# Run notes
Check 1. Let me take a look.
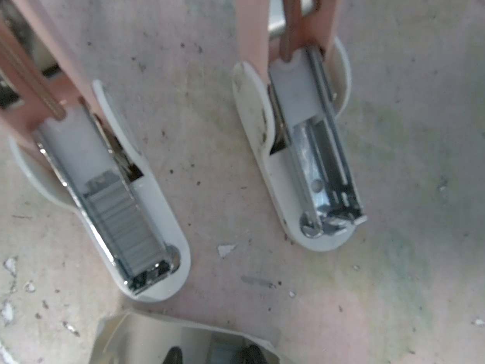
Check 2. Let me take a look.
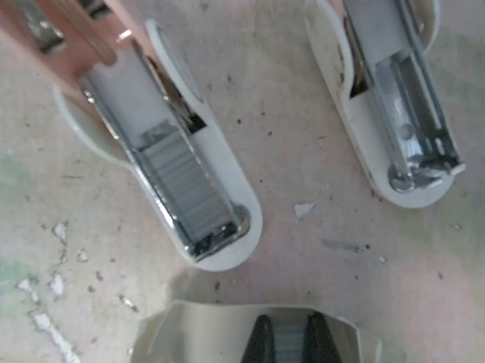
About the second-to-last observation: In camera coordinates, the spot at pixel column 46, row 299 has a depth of 83 millimetres.
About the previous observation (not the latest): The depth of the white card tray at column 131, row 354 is 86 millimetres.
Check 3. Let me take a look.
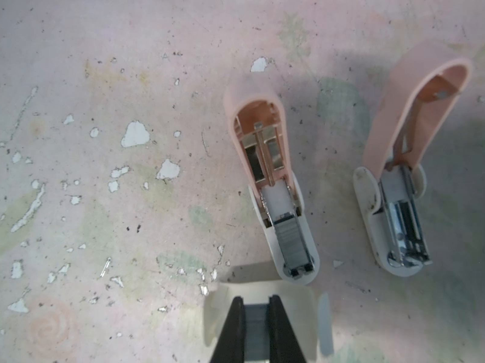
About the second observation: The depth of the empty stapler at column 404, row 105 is 74 millimetres.
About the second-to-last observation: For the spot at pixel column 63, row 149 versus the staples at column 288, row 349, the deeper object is the spot at pixel column 63, row 149.
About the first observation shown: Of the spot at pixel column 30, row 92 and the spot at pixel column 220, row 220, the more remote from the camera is the spot at pixel column 220, row 220.
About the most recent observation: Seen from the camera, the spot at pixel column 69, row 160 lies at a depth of 159 millimetres.
